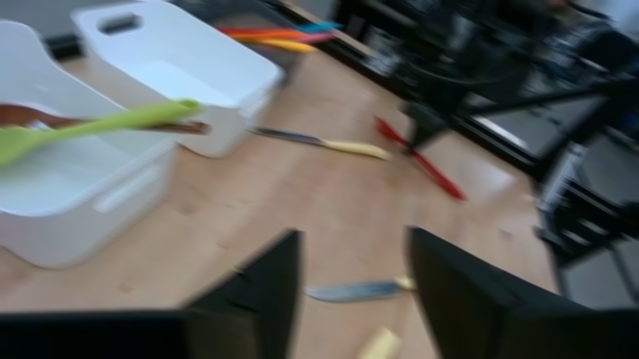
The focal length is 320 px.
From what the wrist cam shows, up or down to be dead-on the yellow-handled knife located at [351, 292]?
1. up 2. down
2
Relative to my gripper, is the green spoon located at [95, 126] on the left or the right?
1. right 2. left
2
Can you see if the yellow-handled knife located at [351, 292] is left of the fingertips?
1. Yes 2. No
2
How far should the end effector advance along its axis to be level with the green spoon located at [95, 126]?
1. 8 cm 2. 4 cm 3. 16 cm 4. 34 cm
3
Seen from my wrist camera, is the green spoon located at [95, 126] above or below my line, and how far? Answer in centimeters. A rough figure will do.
Up by 1 cm.
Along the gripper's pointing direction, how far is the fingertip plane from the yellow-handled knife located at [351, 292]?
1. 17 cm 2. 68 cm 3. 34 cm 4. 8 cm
1
